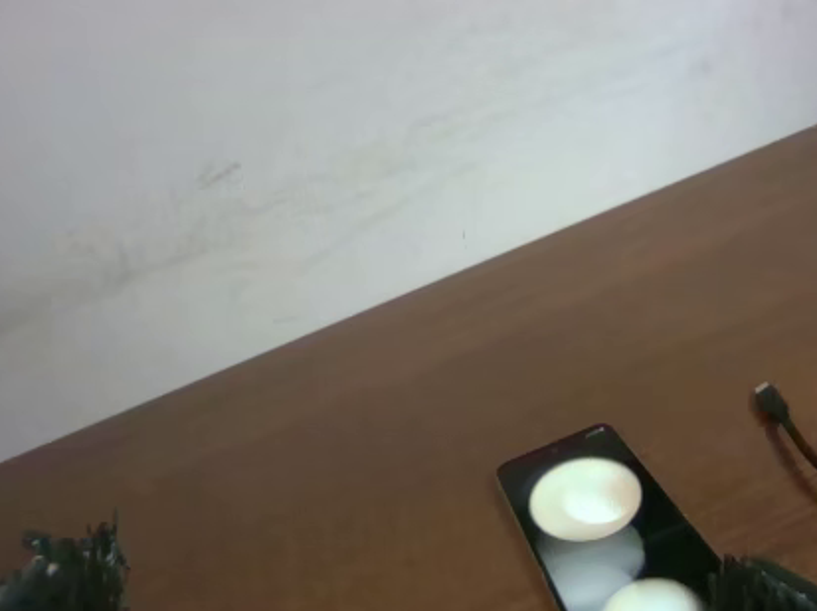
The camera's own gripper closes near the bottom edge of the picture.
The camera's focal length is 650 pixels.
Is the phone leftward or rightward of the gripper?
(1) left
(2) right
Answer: (2) right
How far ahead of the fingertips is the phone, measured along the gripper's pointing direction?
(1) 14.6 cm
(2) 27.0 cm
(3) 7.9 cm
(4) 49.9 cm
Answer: (1) 14.6 cm
